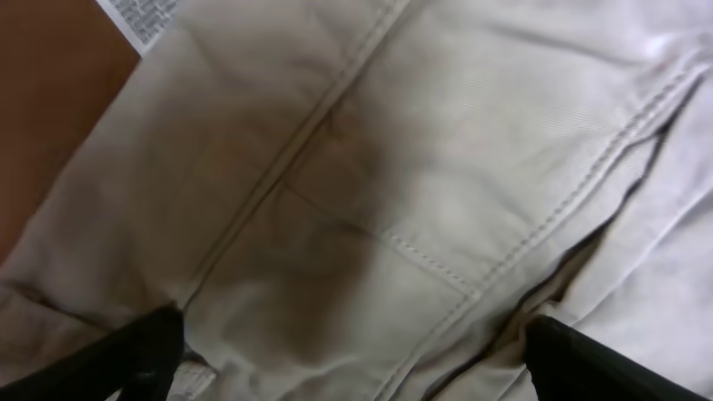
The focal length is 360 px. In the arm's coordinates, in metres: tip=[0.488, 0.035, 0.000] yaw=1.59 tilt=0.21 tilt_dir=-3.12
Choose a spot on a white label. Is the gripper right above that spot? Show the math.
White label: pixel (140, 17)
Where the gripper would land: (354, 324)
Offset right in the image ~ -0.052 m
Offset up in the image ~ 0.077 m
Image right, in the arm's axes = (cos(yaw), sin(yaw)) = (cos(1.59), sin(1.59)) = (-0.019, 1.000)
Image up, in the arm's axes = (-sin(yaw), cos(yaw)) = (-1.000, -0.019)
Move = offset right * image right + offset up * image up = -0.052 * (-0.019, 1.000) + 0.077 * (-1.000, -0.019) = (-0.076, -0.053) m
Goal = tip + move = (0.488, 0.035) + (-0.076, -0.053) = (0.412, -0.018) m
Distance to move = sqrt((-0.076)**2 + (-0.053)**2) = 0.093 m
Lined up (within 0.02 m)? 0.093 >= 0.02, so no
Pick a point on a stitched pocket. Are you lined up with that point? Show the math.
Stitched pocket: pixel (379, 212)
Where the gripper would land: (354, 324)
Offset right in the image ~ 0.006 m
Offset up in the image ~ 0.031 m
Image right, in the arm's axes = (cos(yaw), sin(yaw)) = (cos(1.59), sin(1.59)) = (-0.019, 1.000)
Image up, in the arm's axes = (-sin(yaw), cos(yaw)) = (-1.000, -0.019)
Move = offset right * image right + offset up * image up = 0.006 * (-0.019, 1.000) + 0.031 * (-1.000, -0.019) = (-0.031, 0.005) m
Goal = tip + move = (0.488, 0.035) + (-0.031, 0.005) = (0.457, 0.040) m
Distance to move = sqrt((-0.031)**2 + 0.005**2) = 0.031 m
Lined up (within 0.02 m)? 0.031 >= 0.02, so no
